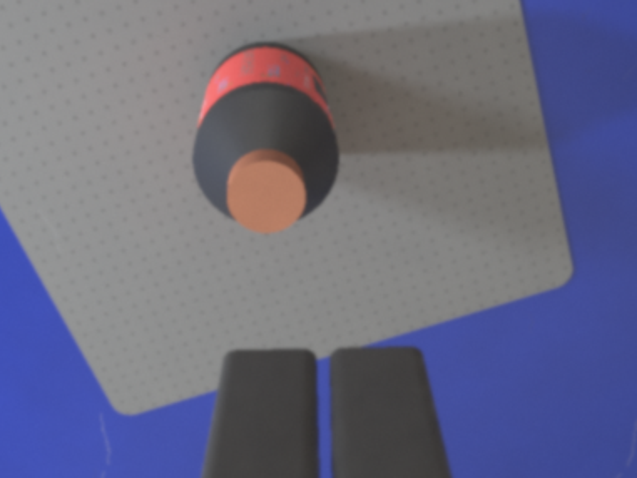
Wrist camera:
> Distance, the spot at pixel x=12, y=97 to the spot at pixel x=554, y=0 (m)? Number only.
0.285
> From this vantage point, how far off is the bottle @ x=266, y=137 (m)? Number only.
0.307
> How far away does the spot at pixel x=266, y=2 sit from the point where this was shot (m)? Number only.
0.389
> Give the 3D distance separating the bottle @ x=266, y=137 and the spot at pixel x=358, y=241. Report lengths in m. Number only.
0.158
> What's the distance to the spot at pixel x=12, y=97 from the camera position (m)? Number only.
0.403
> Distance of the spot at pixel x=554, y=0 from the lens (m)? Number only.
0.399
> is the camera less than 0.2 m away from the spot at pixel x=489, y=378
Reply YES or NO.
NO
> How far off is the spot at pixel x=351, y=57 from whoever took this picture (m)? Number only.
0.405
